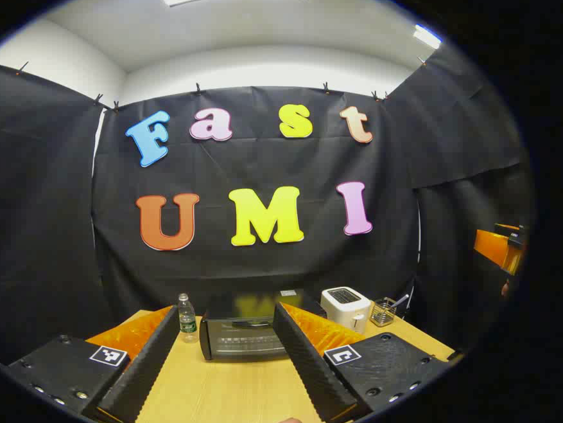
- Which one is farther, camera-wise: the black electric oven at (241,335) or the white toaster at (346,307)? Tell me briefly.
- The white toaster, I'd say.
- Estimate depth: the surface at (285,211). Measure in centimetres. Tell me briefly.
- I'd estimate 90.8 centimeters.
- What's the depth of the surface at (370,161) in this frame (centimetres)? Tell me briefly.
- It's about 99.5 centimeters away.
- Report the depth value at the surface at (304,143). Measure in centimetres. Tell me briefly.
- I'd estimate 99.9 centimeters.
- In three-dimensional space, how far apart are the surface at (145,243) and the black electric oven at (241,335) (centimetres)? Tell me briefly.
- 64.0 centimeters or so.
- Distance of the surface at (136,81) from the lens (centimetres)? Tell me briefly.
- The surface at (136,81) sits about 84.2 centimeters away.
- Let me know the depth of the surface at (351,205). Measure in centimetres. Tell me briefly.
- Roughly 94.9 centimeters.
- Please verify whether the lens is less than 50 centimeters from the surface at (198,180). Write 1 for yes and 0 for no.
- 0
